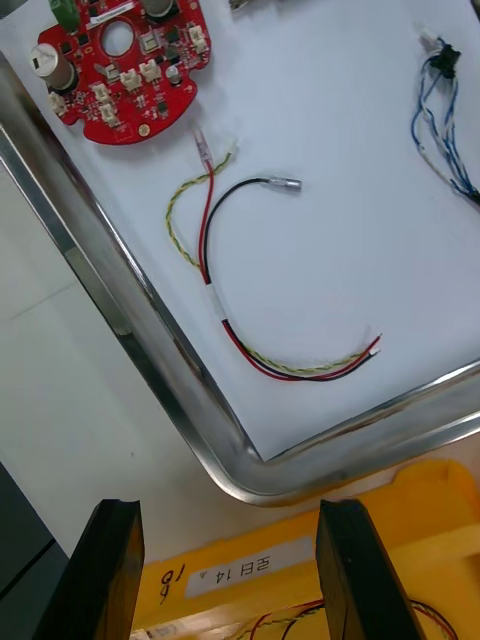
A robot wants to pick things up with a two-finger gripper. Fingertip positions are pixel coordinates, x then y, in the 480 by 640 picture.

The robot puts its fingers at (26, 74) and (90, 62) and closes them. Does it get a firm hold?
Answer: Yes

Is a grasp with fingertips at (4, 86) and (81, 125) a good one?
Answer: No

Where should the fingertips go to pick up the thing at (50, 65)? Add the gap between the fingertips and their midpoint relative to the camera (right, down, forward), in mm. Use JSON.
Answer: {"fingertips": [[18, 57], [94, 101]], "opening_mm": 52, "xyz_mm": [-92, -127, 205]}

